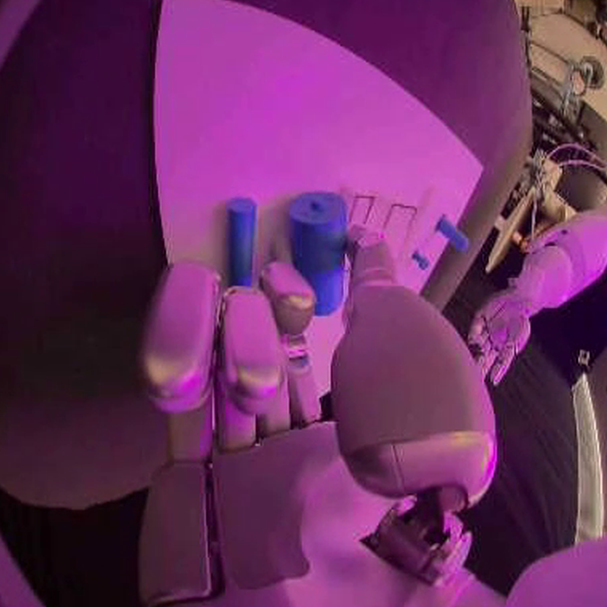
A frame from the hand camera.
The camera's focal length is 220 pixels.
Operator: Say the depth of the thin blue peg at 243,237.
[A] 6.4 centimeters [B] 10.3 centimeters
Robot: B
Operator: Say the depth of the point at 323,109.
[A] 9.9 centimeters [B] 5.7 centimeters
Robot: A
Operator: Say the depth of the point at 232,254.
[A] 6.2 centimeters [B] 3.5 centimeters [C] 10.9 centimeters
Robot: C
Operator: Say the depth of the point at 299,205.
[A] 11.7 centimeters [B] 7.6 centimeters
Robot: A
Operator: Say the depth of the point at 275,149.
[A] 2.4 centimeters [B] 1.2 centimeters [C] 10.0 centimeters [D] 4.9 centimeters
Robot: C
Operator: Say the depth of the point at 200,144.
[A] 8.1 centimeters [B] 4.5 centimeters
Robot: A
